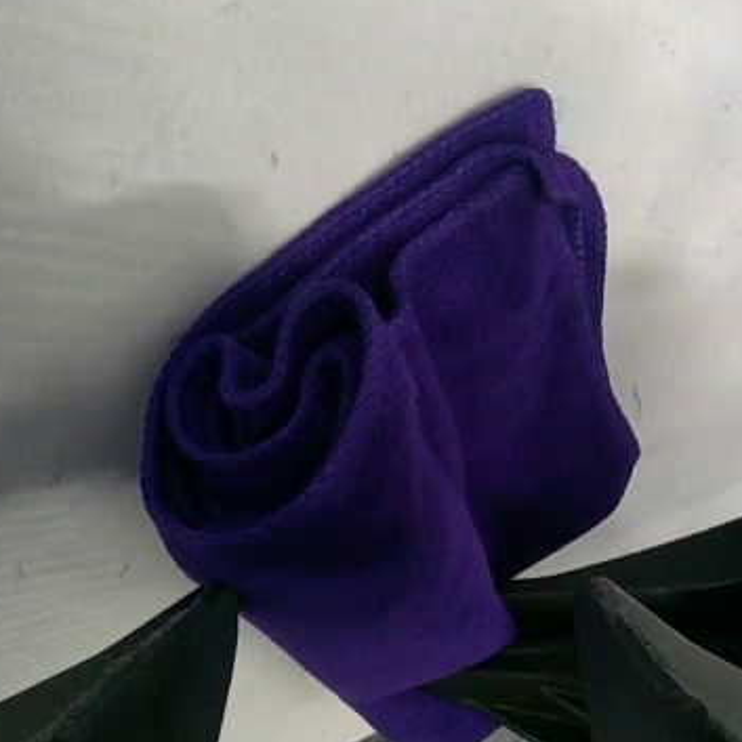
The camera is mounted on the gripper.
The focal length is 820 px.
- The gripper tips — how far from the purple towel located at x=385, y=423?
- 1.2 inches.
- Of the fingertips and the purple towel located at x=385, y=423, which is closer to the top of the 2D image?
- The purple towel located at x=385, y=423.
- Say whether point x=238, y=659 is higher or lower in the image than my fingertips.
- Lower.
